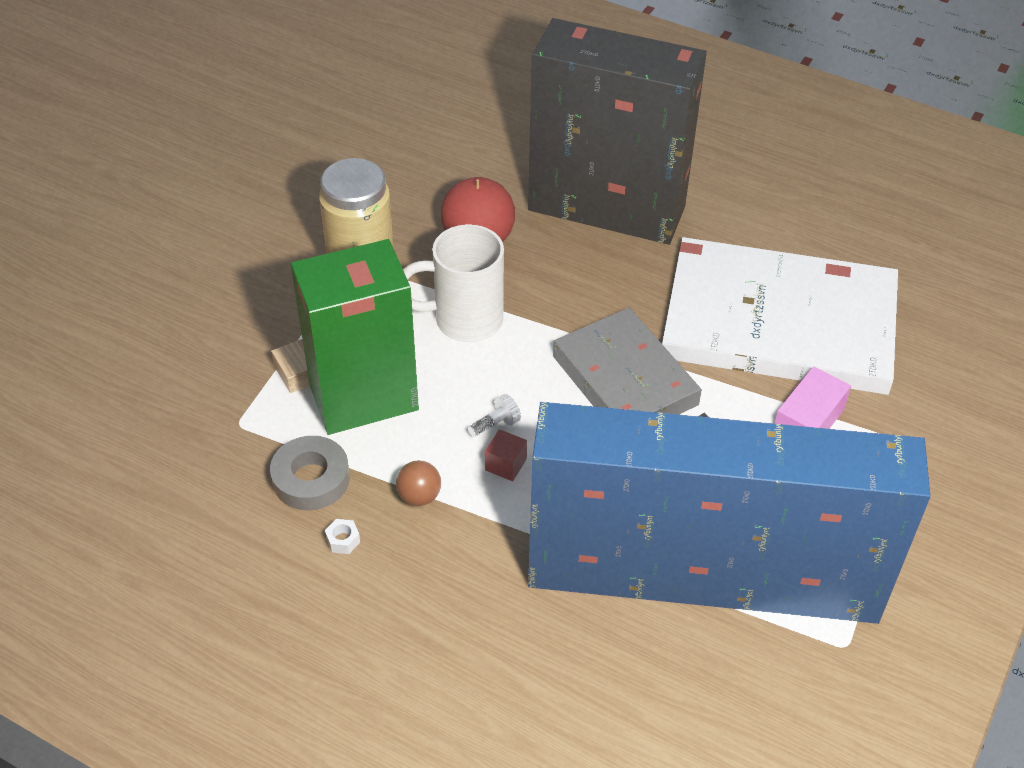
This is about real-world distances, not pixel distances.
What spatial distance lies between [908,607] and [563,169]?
21.66 inches

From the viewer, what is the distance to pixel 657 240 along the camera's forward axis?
1435 mm

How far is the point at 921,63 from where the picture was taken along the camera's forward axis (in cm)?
277.4

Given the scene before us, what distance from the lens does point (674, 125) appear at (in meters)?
1.320

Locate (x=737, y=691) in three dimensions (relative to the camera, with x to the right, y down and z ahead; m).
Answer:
(0.179, 0.245, 1.106)

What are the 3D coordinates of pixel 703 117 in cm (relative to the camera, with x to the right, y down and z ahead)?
(21.6, -30.1, 157.0)

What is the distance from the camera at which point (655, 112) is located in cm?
131.6

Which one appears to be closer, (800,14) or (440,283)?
(440,283)

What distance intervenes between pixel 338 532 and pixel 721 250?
49.0cm

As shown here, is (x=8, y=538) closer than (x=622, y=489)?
No

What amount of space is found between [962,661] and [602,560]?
0.994 feet

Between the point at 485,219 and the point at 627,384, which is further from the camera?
the point at 485,219

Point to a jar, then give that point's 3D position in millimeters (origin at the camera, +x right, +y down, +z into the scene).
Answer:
[354,204], at (-147, -168, 1301)

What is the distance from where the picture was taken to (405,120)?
1562mm

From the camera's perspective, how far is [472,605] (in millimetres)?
1155

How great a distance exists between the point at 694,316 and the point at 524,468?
236 mm

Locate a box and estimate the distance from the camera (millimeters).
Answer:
[722, 511], 1052 millimeters

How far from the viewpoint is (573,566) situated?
113.3cm

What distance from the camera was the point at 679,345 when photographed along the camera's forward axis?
1.317 meters
